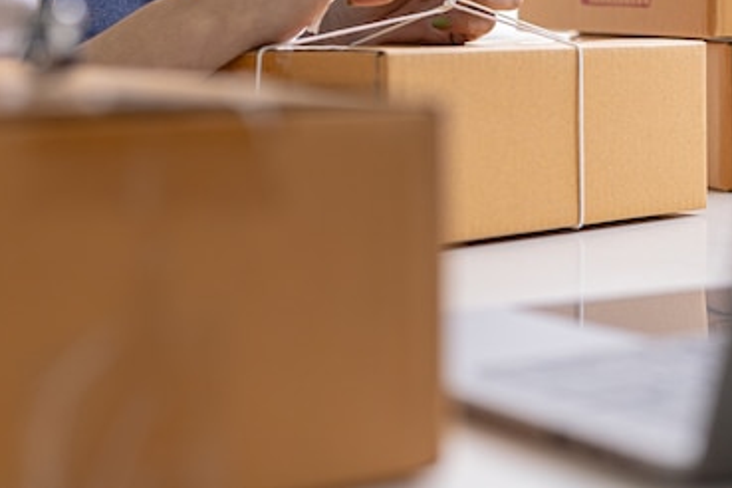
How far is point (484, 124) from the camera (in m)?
0.87
